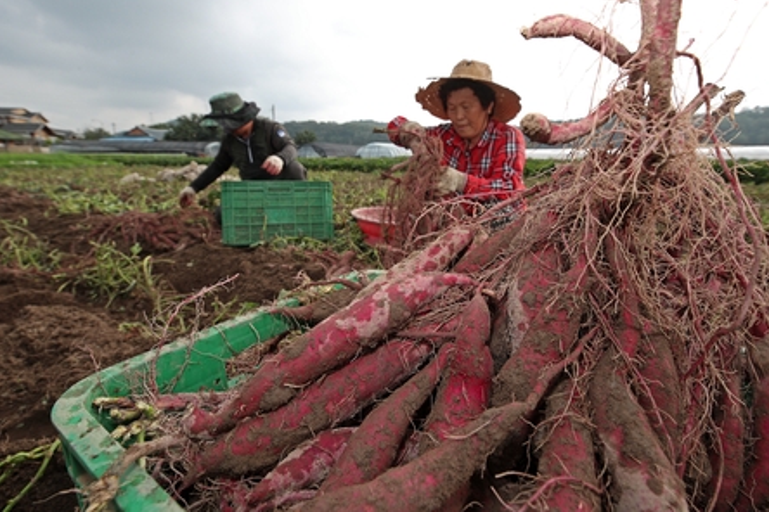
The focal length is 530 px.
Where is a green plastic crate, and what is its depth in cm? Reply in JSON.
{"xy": [276, 211], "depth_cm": 246.5}
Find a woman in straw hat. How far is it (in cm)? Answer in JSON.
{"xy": [470, 134], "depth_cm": 177.2}
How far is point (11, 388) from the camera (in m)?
1.299
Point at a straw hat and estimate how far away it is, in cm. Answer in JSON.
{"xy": [477, 75], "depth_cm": 164.1}
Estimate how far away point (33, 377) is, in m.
1.326
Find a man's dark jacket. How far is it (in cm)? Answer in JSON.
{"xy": [252, 154], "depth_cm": 271.8}
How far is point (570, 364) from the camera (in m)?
0.892
